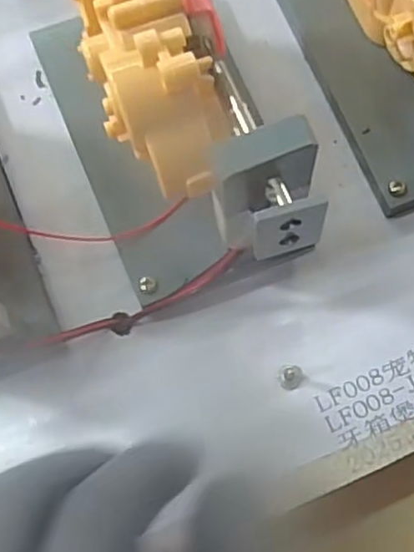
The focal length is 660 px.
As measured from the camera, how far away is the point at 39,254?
25.7cm

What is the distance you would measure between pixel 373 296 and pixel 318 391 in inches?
1.62

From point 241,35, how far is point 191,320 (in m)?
0.121

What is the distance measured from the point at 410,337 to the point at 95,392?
116 millimetres

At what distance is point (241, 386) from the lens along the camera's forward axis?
0.778 feet

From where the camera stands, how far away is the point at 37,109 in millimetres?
277

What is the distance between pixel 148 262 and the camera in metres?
0.245

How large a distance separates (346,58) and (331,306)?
10.5 cm

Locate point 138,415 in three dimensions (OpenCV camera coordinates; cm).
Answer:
(-2.4, 5.0, 23.8)

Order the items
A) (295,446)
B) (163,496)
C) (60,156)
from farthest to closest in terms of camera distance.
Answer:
(60,156), (295,446), (163,496)

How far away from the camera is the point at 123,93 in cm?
18.8

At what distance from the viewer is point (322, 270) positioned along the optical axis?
0.247m

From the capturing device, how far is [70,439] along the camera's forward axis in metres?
0.236

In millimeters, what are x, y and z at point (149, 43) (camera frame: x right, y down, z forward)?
(-15, -62, 185)

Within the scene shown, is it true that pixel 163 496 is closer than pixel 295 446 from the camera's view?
Yes

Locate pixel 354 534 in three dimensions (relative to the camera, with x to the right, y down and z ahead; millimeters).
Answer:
(63, 112, 275)

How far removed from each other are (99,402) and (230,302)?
0.193ft

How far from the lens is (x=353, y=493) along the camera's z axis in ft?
0.919

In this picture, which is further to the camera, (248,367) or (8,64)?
(8,64)

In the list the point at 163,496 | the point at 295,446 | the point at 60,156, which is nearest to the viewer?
the point at 163,496

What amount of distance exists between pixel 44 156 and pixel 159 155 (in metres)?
0.089

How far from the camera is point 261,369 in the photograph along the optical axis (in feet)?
0.782

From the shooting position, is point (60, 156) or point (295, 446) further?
point (60, 156)
